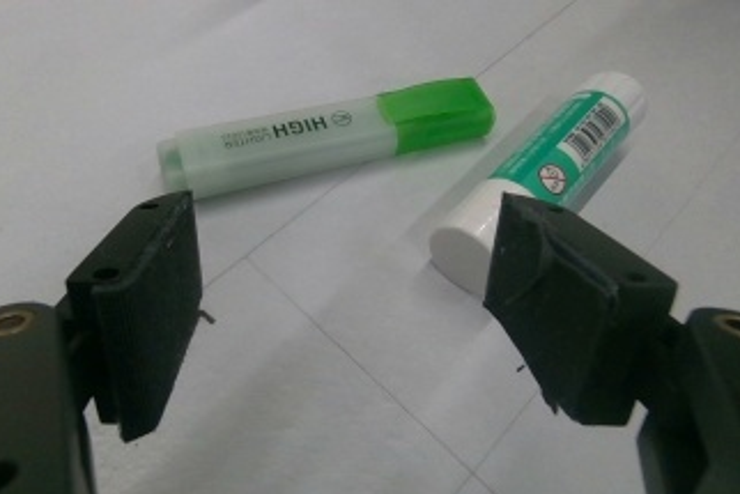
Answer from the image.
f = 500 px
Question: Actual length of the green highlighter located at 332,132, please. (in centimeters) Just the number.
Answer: 11.8

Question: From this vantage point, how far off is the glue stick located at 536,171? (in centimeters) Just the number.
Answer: 15.0

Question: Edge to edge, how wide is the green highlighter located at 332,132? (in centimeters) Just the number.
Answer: 2.3

